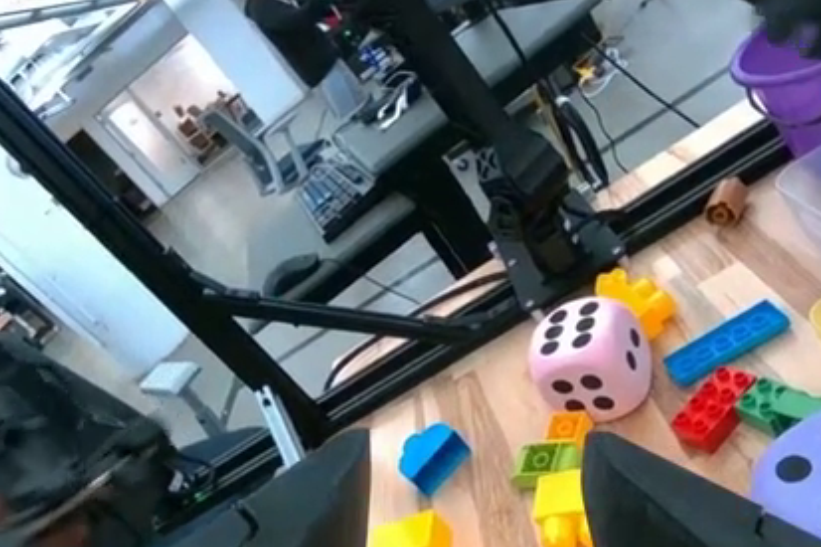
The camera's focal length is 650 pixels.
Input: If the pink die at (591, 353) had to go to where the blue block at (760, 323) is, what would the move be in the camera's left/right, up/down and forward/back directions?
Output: 0.133 m right / 0.023 m up / 0.003 m back
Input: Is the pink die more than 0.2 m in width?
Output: No
